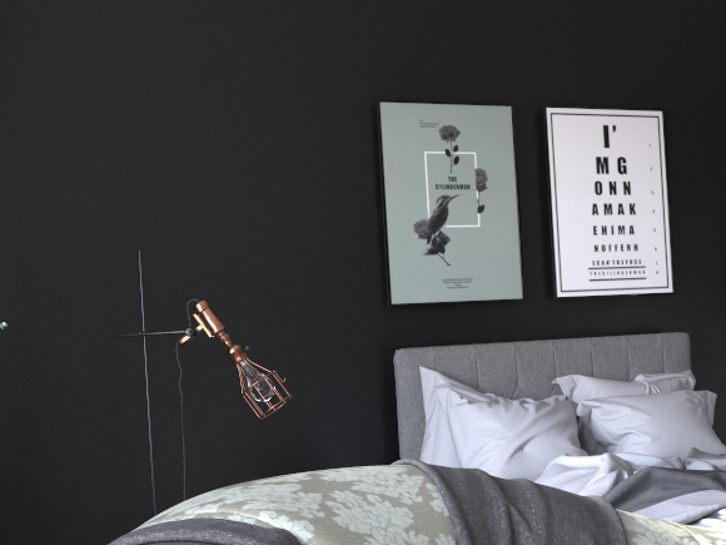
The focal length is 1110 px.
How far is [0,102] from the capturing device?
5.32m

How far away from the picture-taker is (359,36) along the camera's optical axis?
5891 millimetres

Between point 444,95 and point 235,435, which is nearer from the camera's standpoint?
point 235,435

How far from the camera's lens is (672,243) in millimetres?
6323

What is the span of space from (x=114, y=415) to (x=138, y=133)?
1354mm

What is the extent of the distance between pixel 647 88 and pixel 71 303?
11.2ft

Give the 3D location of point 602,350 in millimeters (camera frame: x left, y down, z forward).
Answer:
(-1317, 425, 6007)

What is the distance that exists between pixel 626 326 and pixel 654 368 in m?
0.31

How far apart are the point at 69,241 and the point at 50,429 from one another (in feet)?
2.89

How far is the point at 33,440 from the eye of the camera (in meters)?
5.23

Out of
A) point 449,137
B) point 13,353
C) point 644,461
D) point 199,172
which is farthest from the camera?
point 449,137

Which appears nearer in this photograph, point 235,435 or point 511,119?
point 235,435

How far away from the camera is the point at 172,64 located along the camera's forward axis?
558 cm

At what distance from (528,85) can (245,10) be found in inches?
62.6

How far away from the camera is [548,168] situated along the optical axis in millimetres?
6111

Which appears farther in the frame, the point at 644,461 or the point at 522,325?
the point at 522,325

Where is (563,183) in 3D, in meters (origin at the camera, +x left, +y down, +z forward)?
(-1.12, -0.49, 6.14)

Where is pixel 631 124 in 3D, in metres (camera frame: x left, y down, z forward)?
(-1.53, -0.84, 6.31)

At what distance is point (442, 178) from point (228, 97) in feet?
3.86

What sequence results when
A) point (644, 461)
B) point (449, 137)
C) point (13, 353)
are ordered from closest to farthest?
point (644, 461) → point (13, 353) → point (449, 137)

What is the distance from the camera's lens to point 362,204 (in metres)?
5.82

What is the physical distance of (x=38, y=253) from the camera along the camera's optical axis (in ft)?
17.4

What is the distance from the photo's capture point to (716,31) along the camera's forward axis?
260 inches
